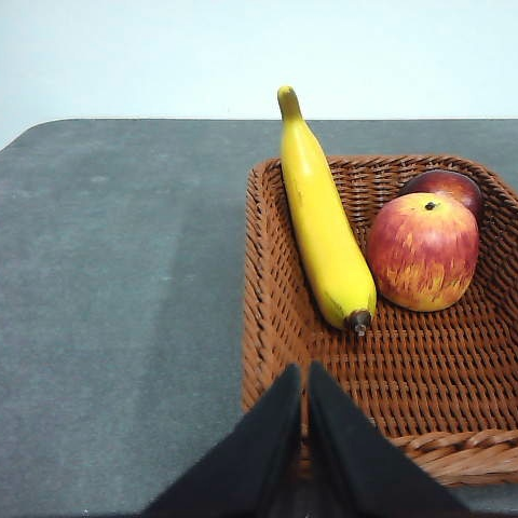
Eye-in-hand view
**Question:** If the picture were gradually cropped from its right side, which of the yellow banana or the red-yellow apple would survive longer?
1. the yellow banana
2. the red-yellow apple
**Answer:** 1

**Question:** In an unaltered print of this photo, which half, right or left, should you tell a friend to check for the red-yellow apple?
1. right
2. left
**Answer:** 1

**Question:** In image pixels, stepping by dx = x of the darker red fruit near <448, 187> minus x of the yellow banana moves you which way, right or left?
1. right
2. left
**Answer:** 1

